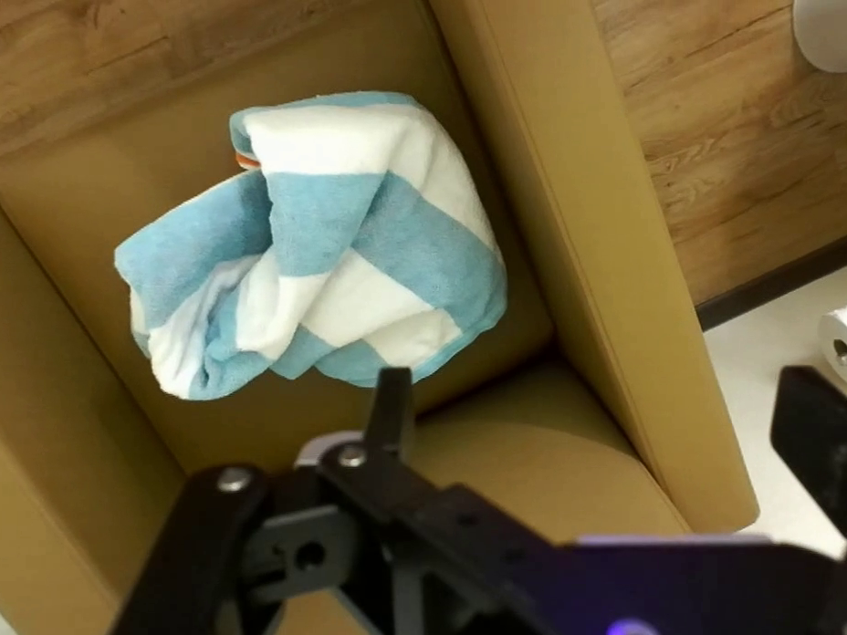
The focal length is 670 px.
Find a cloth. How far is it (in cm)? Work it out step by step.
Pixel: (342, 238)
Edge pixels: (123, 281), (488, 218)
Size in pixels = sqrt((488 - 123)^2 + (281 - 218)^2) = 370 px
Physical size ≈ 38.9 cm
Depth = focal length * physical size / size in pixels = 670 * 38.9 / 370 = 70.4 cm
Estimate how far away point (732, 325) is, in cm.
132.4
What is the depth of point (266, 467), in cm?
92.7
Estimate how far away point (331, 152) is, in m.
0.651
